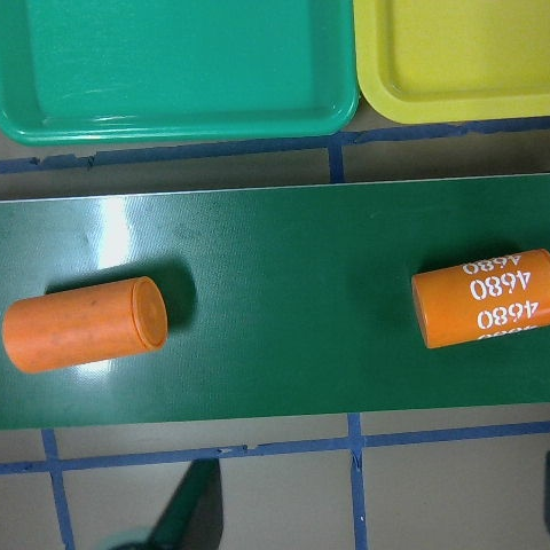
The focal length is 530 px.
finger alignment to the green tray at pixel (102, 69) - left by 0.182 meters, then up by 0.184 meters
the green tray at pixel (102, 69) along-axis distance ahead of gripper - 0.235 meters
